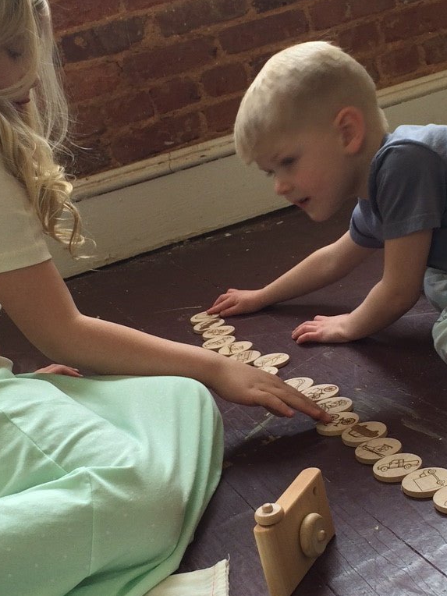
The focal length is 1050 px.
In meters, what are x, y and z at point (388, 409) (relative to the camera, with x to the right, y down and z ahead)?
(0.24, 0.16, 1.50)

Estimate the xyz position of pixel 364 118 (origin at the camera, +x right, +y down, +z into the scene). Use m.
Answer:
(0.22, -0.28, 1.64)

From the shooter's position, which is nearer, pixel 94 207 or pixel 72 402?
pixel 72 402

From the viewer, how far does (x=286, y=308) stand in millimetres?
2078

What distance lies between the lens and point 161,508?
3.92ft

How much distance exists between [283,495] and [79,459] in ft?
0.89

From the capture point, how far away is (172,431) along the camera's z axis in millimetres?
1381

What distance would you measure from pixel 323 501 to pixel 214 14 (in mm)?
1925

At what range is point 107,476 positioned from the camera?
1191mm

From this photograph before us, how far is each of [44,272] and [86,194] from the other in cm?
134

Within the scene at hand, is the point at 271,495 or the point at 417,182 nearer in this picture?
the point at 271,495

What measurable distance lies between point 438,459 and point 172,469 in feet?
1.09

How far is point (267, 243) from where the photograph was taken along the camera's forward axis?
2599 mm

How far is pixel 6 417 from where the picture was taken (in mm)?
1295

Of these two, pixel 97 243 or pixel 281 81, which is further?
pixel 97 243

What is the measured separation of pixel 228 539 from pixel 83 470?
0.64 ft

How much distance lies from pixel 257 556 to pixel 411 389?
46cm

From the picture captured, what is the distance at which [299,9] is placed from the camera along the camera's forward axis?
2.87 m

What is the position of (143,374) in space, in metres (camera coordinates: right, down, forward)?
(-0.12, 0.11, 1.55)

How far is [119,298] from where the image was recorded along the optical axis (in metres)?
2.47

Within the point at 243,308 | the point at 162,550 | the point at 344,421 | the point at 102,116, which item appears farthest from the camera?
the point at 102,116

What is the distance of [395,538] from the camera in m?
1.14

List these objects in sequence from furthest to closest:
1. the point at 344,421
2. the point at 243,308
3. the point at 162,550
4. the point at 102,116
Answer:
the point at 102,116, the point at 243,308, the point at 344,421, the point at 162,550
